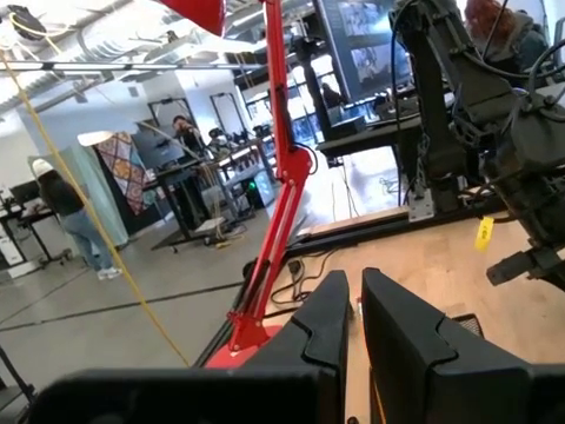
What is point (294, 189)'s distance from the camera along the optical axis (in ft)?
1.623

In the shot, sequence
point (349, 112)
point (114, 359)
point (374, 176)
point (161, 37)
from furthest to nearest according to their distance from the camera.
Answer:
point (161, 37) > point (374, 176) > point (114, 359) > point (349, 112)

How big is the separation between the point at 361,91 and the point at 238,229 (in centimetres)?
349.3

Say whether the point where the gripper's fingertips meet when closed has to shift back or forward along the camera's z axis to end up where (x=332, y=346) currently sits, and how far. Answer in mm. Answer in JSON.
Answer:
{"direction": "back", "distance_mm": 45}

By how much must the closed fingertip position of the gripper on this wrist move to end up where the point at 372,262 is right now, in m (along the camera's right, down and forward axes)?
(0.148, 0.072, 0.584)

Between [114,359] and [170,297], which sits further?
[170,297]

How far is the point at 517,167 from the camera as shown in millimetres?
379

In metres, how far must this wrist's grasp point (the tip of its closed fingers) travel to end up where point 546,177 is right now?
0.394

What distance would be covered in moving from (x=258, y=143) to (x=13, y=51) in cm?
278.5

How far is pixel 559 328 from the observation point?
379mm

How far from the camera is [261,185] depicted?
512.3 cm

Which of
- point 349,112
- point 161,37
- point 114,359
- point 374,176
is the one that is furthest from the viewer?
point 161,37

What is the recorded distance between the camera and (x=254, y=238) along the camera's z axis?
4029 millimetres

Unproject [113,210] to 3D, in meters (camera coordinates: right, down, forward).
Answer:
(-2.271, -0.022, 5.347)

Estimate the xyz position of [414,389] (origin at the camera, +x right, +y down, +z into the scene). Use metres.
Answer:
(0.022, 0.030, 0.062)

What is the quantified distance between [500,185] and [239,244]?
12.208 ft

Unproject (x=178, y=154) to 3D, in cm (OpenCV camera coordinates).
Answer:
(-126.4, -69.9, 480.1)

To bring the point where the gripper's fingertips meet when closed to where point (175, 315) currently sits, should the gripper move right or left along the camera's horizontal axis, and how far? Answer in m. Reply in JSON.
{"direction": "left", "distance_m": 0.818}

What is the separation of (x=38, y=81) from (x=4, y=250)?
2.346m

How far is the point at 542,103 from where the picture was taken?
374 millimetres

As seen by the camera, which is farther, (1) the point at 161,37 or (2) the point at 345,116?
(1) the point at 161,37

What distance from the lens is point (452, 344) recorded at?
0.060 metres

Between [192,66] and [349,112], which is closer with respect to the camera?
[349,112]

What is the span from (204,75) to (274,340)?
560.6cm

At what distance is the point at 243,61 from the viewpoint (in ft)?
16.646

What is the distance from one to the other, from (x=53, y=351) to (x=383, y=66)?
10.599 ft

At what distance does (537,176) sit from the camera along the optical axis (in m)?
0.390
